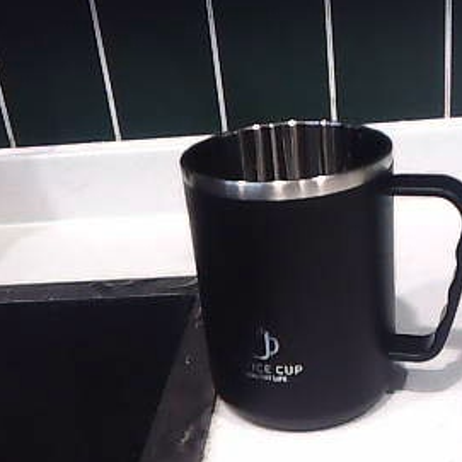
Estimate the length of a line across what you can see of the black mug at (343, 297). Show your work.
Actual span ~ 13.0 cm
Opposite edges: (318, 121), (360, 416)
Apparent span = sqrt((360 - 318)**2 + (416 - 121)**2) = 298 px
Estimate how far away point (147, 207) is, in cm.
56.1
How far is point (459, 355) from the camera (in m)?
0.366
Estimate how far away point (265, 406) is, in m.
0.317
